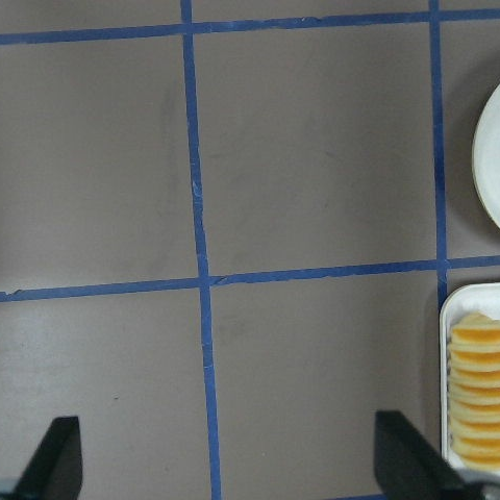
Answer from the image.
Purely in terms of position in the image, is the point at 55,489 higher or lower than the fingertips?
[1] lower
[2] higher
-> [1]
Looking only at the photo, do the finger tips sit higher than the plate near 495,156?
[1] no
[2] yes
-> [1]
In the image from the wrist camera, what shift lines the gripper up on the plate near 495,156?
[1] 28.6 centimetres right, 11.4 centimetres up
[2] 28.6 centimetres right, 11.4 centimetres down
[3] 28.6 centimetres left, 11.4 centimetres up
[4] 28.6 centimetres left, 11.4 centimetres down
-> [1]
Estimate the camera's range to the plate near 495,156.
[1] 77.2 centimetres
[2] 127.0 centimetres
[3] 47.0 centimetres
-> [3]
